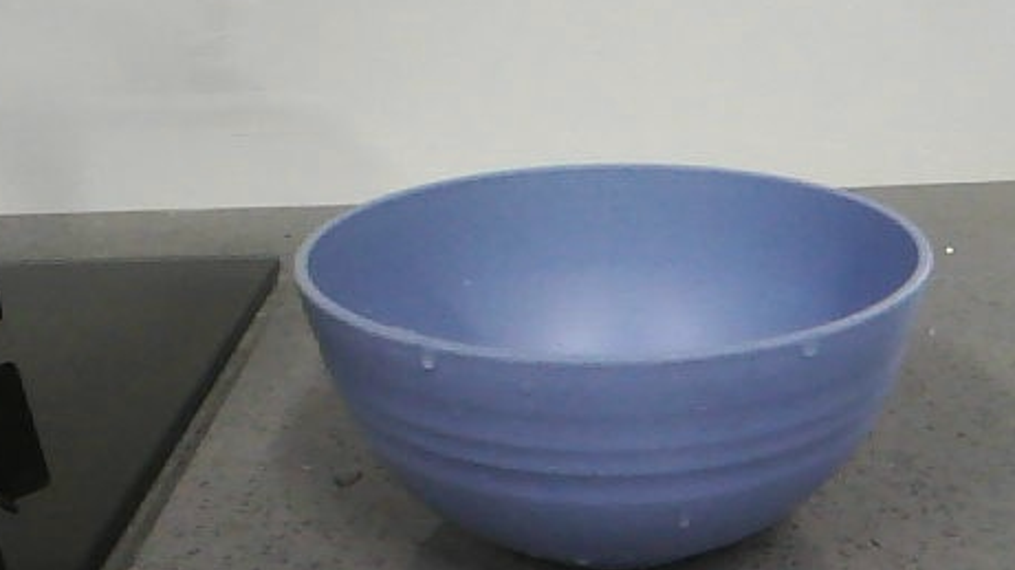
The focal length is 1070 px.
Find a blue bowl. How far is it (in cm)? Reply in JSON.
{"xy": [615, 377], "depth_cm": 19.5}
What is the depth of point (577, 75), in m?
0.574
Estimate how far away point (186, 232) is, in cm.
52.1
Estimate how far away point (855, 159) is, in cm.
58.9
